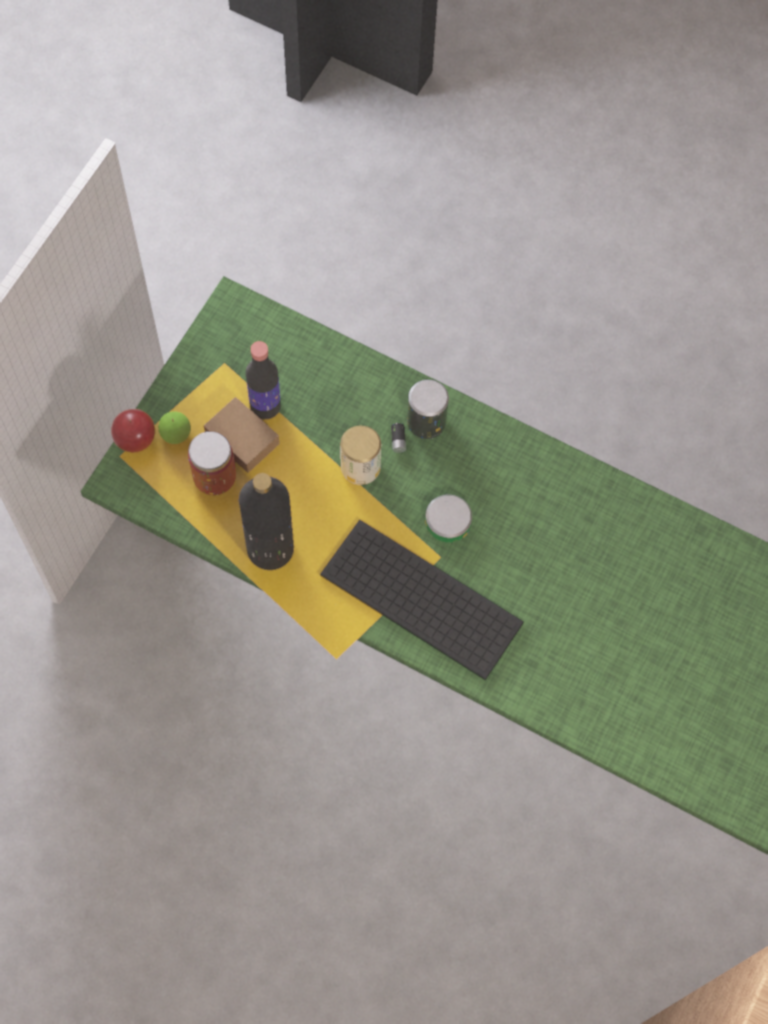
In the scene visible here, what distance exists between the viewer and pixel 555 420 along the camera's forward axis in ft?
13.91

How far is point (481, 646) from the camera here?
3031mm

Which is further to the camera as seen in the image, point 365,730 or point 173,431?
point 365,730

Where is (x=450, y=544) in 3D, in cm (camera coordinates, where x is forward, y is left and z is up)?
(311.9, -12.3, -6.0)

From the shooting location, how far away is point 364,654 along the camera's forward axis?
4.00 meters

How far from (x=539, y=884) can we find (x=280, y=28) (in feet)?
7.90

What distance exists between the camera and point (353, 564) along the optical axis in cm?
308.2

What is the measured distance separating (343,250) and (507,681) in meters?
1.74

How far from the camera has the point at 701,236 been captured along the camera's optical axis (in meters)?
4.45

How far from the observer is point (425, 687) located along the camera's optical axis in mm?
3973

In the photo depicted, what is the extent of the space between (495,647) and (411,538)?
262mm

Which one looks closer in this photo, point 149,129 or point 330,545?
point 330,545

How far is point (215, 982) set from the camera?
371.2cm

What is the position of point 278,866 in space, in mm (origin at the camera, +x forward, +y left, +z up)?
(3810, 238, -799)

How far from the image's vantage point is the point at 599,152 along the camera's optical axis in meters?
4.54

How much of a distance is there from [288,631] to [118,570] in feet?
1.44

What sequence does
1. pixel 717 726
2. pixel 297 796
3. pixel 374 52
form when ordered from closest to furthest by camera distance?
pixel 717 726
pixel 297 796
pixel 374 52
